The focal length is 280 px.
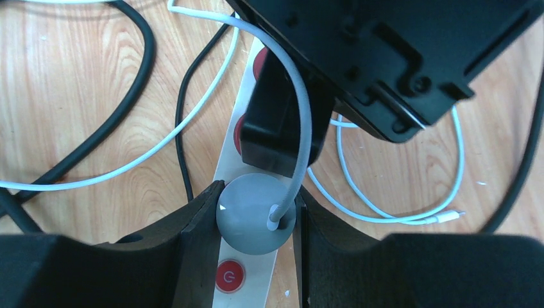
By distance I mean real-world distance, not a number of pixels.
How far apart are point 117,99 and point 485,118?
28.5 centimetres

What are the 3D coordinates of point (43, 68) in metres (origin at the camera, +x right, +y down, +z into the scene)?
(-0.148, -0.055, 0.179)

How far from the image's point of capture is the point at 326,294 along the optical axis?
62 millimetres

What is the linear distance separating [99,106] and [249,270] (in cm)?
14.2

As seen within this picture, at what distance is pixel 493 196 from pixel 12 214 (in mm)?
325

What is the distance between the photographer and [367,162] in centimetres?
20.4

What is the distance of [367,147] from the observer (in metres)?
0.206

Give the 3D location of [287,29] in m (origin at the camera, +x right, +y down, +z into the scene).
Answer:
(0.004, -0.031, 0.070)

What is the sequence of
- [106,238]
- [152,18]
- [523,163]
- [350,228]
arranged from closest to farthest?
[350,228]
[106,238]
[152,18]
[523,163]

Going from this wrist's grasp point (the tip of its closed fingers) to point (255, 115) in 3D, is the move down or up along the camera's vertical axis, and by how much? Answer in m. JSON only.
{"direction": "up", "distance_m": 0.032}

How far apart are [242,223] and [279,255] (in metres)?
0.080

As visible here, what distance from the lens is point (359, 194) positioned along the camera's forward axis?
19.7 centimetres

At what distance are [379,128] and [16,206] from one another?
19.1 centimetres

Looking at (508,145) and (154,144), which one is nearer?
(154,144)

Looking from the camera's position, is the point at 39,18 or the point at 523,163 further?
the point at 523,163

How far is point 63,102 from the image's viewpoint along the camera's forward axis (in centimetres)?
17.8

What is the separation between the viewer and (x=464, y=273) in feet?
0.104

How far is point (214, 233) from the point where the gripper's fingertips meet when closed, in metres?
0.045

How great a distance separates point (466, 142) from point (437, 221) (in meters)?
0.070

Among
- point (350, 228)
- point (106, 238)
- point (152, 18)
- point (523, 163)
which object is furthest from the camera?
point (523, 163)

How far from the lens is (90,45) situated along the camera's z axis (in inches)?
7.34

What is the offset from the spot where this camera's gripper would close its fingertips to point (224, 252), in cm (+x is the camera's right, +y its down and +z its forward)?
(-1.8, 3.5, 0.1)

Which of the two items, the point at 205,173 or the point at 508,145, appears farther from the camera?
the point at 508,145

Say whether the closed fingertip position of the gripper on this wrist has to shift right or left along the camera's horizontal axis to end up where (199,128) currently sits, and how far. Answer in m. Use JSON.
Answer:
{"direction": "left", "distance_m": 0.042}

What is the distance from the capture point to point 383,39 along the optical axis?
63mm

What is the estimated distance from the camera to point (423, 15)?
0.058 metres

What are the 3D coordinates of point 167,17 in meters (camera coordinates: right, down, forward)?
(-0.074, -0.098, 0.199)
